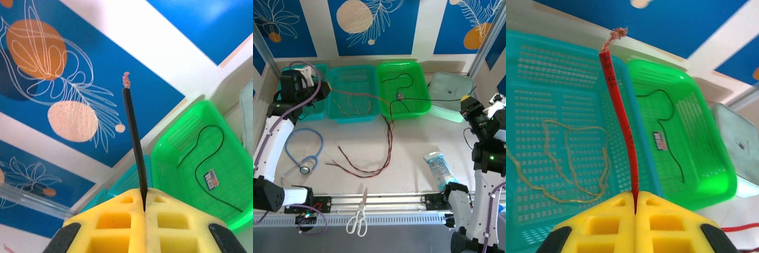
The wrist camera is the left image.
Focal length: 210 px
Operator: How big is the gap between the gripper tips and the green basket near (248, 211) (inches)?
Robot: 12
